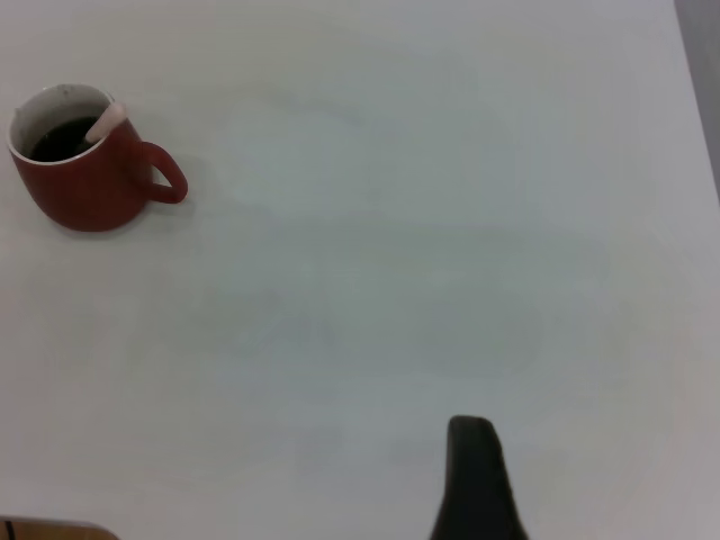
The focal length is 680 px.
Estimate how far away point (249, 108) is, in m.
0.639
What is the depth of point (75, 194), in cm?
52.8
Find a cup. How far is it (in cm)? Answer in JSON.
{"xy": [84, 181], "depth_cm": 51.9}
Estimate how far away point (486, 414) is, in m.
0.496
